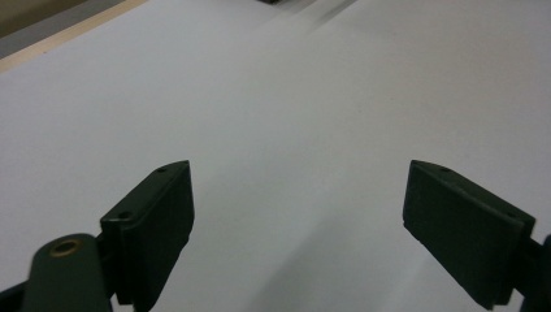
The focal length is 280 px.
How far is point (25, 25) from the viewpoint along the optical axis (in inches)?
42.37

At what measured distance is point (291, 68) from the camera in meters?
0.261

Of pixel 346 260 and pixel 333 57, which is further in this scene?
pixel 333 57

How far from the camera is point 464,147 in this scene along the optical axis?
0.620 feet

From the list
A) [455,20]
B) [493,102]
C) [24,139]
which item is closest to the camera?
[493,102]

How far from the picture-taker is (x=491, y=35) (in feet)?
0.842

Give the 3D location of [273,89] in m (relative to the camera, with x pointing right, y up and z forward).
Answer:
(-0.002, 0.058, 0.245)

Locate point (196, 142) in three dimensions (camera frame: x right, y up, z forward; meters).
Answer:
(-0.061, 0.011, 0.218)

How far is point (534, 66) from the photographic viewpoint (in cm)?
22.7

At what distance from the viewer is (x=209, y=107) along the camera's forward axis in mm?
240

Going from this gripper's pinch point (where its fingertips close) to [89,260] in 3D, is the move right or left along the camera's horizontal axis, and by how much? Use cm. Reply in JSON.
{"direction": "left", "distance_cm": 4.8}

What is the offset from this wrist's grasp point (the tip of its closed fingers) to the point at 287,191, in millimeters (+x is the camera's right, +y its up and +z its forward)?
(-2, -16, 70)

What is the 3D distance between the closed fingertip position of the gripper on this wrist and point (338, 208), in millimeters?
70

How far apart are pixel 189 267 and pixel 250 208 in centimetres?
4.8

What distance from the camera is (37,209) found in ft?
0.638

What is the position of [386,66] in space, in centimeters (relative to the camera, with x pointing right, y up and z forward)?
(9.7, 7.8, 24.6)

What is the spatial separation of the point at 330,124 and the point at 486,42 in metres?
0.172

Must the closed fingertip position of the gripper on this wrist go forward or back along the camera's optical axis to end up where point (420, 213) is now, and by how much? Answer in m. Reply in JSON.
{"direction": "back", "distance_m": 0.022}

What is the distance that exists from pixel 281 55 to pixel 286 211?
0.166 m

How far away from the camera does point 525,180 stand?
0.171m

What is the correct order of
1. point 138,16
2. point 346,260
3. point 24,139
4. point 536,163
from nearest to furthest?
point 346,260 < point 536,163 < point 24,139 < point 138,16

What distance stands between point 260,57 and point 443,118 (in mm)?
169

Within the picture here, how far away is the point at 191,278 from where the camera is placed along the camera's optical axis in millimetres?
156

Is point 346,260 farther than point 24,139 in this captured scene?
No

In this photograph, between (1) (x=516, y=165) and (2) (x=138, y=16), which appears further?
(2) (x=138, y=16)

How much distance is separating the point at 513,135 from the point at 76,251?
0.245 metres

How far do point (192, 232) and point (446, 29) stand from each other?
0.290 meters
